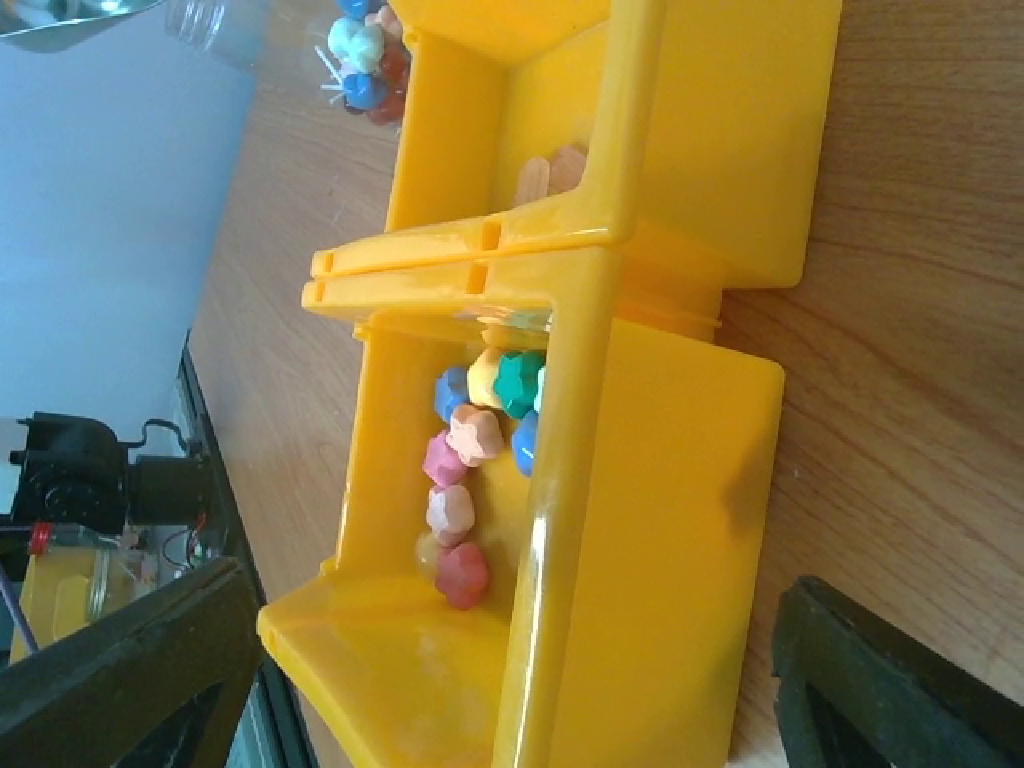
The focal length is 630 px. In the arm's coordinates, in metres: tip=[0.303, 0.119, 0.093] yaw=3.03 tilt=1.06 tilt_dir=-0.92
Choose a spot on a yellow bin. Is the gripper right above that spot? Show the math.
Yellow bin: at (599, 655)
Where the gripper would land: (519, 604)
Error right in the image ~ -0.013 m, after correcting for the viewing angle (in raw pixels, the point is right of the landing spot)
Error up in the image ~ -0.012 m
Image right, in the arm's axes = (cos(yaw), sin(yaw)) = (cos(3.03), sin(3.03)) = (-0.994, 0.111)
Image up, in the arm's axes = (-sin(yaw), cos(yaw)) = (-0.111, -0.994)
Move = error right * image right + error up * image up = -0.013 * (-0.994, 0.111) + (-0.012) * (-0.111, -0.994) = (0.014, 0.010) m
Target = tip + move = (0.303, 0.119) + (0.014, 0.010) = (0.317, 0.129) m
Distance to move = sqrt(0.014**2 + 0.010**2) = 0.017 m
Lined up (within 0.02 m)? 0.017 < 0.02, so yes
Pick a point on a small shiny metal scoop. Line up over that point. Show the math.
Small shiny metal scoop: at (34, 24)
Where the gripper would land: (519, 604)
Error right in the image ~ -0.261 m
Error up in the image ~ 0.243 m
Image right, in the arm's axes = (cos(yaw), sin(yaw)) = (cos(3.03), sin(3.03)) = (-0.994, 0.111)
Image up, in the arm's axes = (-sin(yaw), cos(yaw)) = (-0.111, -0.994)
Move = error right * image right + error up * image up = -0.261 * (-0.994, 0.111) + 0.243 * (-0.111, -0.994) = (0.232, -0.271) m
Target = tip + move = (0.303, 0.119) + (0.232, -0.271) = (0.535, -0.152) m
Distance to move = sqrt(0.232**2 + (-0.271)**2) = 0.357 m
Lined up before the move (within 0.02 m)? 0.357 >= 0.02, so no
